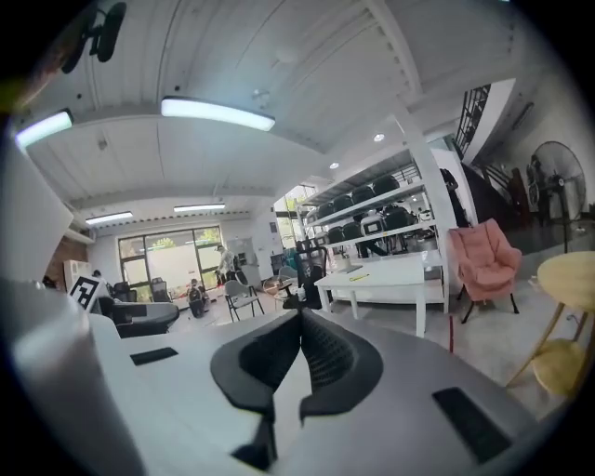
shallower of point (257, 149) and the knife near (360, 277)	knife near (360, 277)
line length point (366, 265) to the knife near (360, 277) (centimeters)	38
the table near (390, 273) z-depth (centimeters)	95
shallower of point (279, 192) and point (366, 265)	point (366, 265)
